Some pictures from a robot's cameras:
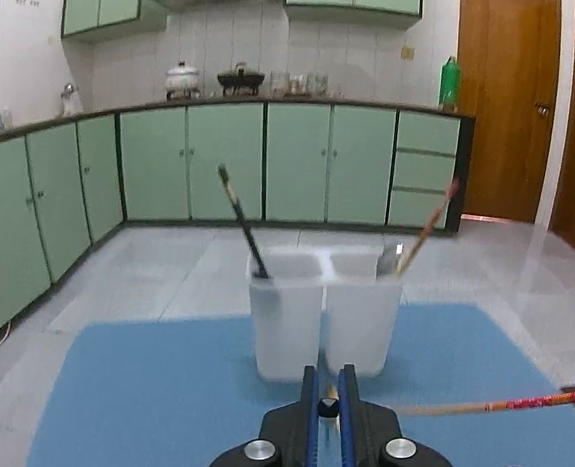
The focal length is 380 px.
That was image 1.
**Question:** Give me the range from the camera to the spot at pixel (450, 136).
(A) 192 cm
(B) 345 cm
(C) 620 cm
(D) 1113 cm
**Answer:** A

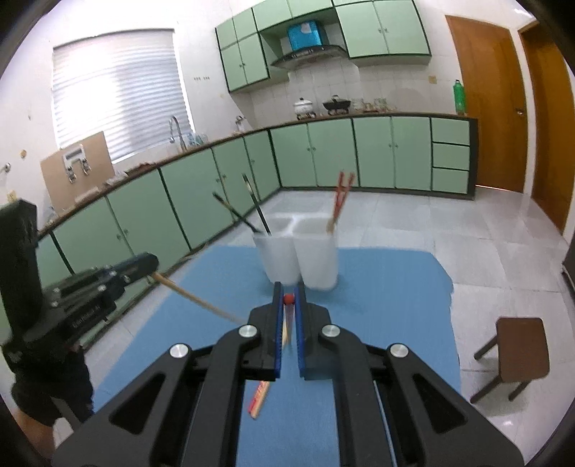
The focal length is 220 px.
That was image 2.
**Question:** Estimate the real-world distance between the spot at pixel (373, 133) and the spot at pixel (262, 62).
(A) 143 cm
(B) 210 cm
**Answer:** A

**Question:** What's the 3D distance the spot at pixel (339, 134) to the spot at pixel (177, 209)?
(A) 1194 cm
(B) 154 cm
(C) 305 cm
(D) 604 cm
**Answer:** B

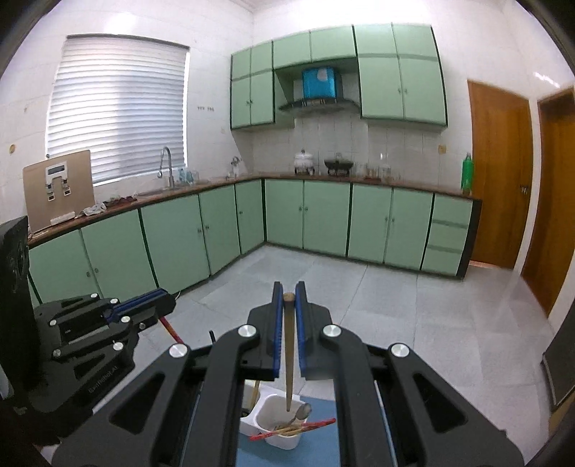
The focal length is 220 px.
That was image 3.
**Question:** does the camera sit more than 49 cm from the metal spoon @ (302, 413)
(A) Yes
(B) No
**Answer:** B

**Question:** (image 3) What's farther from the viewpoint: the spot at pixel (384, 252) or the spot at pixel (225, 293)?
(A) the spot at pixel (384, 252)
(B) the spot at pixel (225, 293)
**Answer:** A

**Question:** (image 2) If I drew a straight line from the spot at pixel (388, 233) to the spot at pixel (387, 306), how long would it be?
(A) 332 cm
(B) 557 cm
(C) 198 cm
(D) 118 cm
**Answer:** D

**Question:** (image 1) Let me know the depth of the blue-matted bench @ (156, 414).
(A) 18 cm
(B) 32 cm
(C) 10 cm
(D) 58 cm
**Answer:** B

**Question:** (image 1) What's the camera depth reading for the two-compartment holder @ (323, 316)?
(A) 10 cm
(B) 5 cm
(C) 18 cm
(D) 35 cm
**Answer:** D

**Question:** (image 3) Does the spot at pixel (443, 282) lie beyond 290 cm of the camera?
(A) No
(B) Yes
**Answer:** A

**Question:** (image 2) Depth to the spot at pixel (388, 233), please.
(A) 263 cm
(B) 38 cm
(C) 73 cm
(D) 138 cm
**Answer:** D

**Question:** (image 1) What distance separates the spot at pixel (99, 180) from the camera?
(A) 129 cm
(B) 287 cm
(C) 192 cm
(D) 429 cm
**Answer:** C

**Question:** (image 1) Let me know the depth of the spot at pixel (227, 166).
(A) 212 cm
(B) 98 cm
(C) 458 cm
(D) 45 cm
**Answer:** A

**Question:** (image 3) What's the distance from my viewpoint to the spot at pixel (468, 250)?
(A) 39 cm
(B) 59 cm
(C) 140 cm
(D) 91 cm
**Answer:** C

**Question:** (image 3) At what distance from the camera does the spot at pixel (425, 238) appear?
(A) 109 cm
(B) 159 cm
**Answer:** B

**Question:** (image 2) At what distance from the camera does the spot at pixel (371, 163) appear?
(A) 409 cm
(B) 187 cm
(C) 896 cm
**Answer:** B

